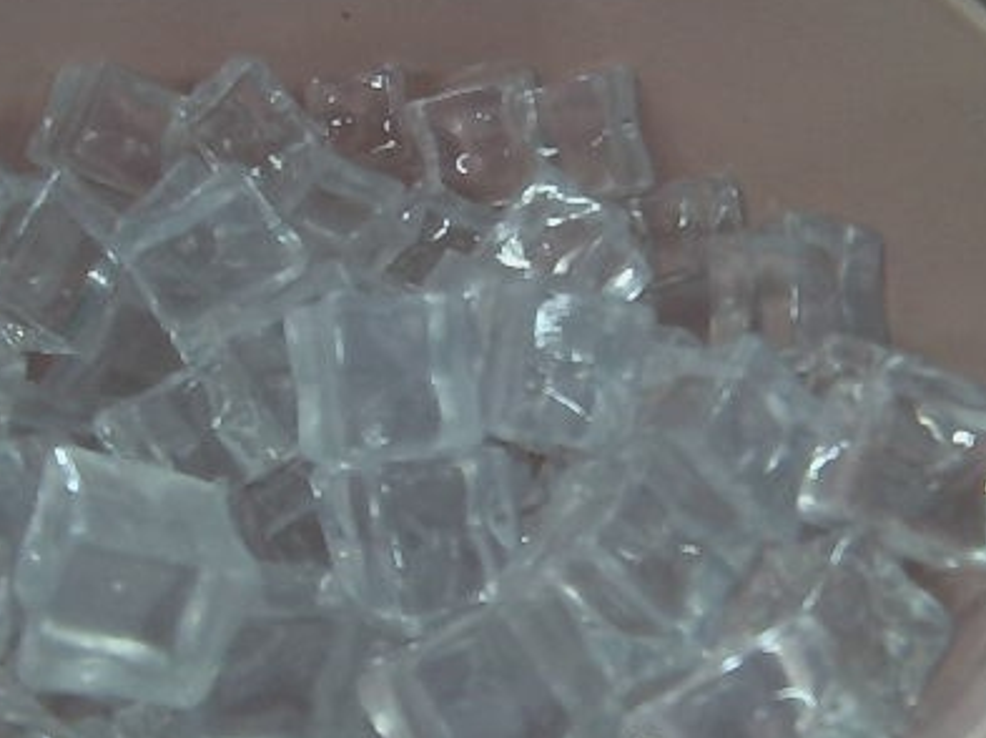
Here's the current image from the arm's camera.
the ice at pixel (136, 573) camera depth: 5 inches
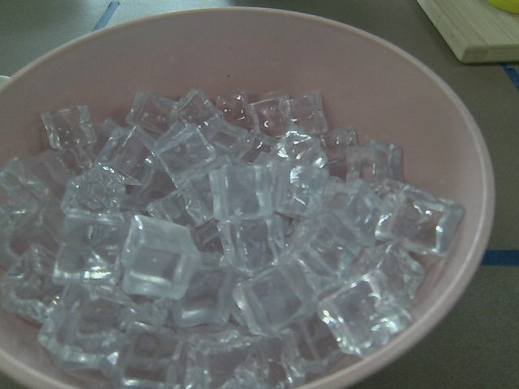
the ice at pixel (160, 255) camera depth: 5 inches
